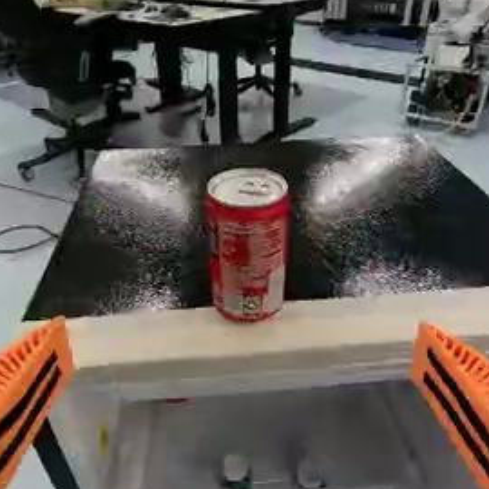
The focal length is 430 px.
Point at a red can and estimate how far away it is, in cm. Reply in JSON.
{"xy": [247, 200], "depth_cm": 27.4}
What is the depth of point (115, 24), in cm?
177.1
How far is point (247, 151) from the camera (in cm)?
60.3
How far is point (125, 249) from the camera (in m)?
0.415
